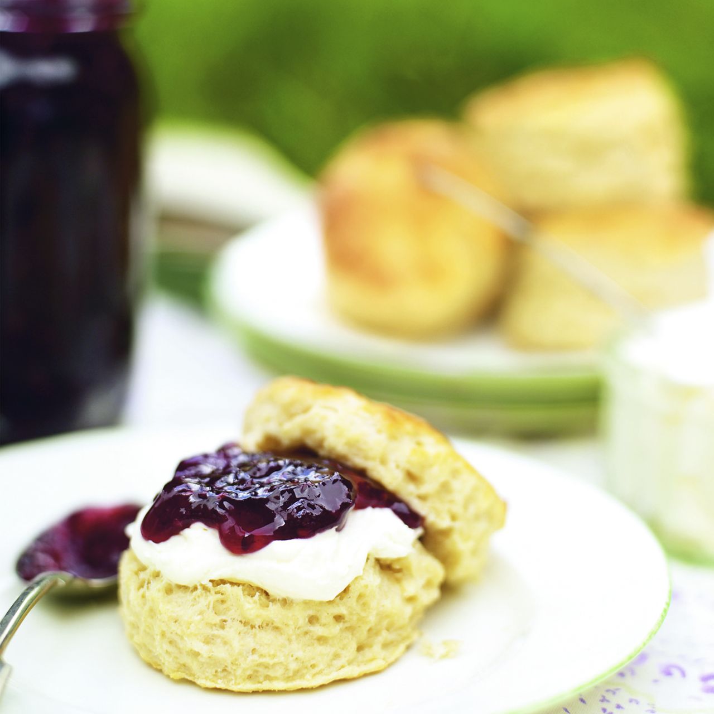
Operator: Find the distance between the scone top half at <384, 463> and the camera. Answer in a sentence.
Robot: Relative to the camera, the scone top half at <384, 463> sits at a depth of 37.8 cm.
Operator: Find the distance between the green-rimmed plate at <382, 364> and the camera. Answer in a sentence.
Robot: Relative to the camera, the green-rimmed plate at <382, 364> sits at a depth of 53.3 cm.
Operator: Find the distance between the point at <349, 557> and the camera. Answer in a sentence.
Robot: Relative to the camera, the point at <349, 557> sits at a depth of 36.4 cm.
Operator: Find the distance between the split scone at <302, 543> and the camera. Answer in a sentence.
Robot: Relative to the camera, the split scone at <302, 543> sits at a depth of 35.9 cm.
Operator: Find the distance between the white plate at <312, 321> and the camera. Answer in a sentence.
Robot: Relative to the camera, the white plate at <312, 321> sits at a depth of 57.6 cm.
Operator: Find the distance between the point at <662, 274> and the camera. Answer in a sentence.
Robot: Relative to the camera, the point at <662, 274> sits at a depth of 54.3 cm.
